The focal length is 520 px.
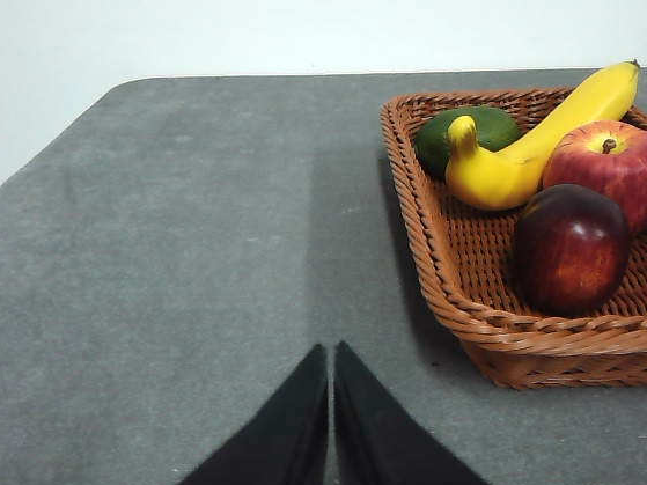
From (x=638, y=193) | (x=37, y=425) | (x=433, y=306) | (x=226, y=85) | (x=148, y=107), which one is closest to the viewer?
(x=433, y=306)

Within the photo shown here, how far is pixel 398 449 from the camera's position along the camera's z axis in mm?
78

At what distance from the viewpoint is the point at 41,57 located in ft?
2.246

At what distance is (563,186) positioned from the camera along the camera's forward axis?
280mm

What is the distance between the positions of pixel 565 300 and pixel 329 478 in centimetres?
14.6

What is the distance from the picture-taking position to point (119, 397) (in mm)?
263

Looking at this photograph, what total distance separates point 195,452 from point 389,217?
8.75 inches

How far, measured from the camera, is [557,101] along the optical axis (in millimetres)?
436

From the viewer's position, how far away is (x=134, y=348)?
290 mm

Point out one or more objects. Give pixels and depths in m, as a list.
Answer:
- plum (572, 245): 0.257 m
- red apple (608, 166): 0.303 m
- green fruit (494, 124): 0.393 m
- banana (530, 145): 0.365 m
- brown wicker basket (443, 288): 0.228 m

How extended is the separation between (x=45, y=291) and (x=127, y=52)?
1.482 ft

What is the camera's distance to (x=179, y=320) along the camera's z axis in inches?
12.14

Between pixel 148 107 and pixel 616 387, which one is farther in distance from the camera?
pixel 148 107

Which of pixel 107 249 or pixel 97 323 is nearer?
pixel 97 323

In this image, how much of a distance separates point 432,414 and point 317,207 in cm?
20.3

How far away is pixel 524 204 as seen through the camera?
0.376m

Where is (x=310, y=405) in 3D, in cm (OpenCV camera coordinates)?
(-0.2, 2.8, 9.2)

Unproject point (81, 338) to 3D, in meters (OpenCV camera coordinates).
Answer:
(-0.135, 0.054, 0.298)
